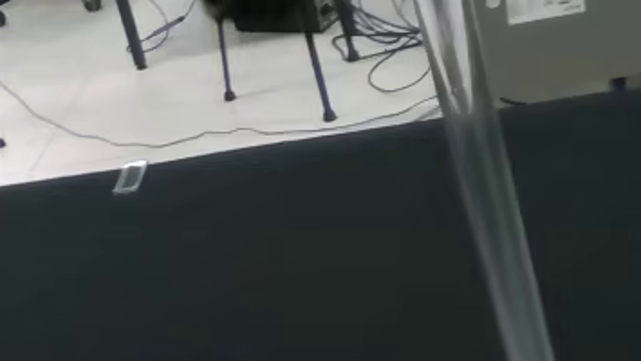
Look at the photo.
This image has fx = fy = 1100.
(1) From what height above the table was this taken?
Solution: 344 mm
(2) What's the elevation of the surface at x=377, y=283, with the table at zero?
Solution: 0 mm
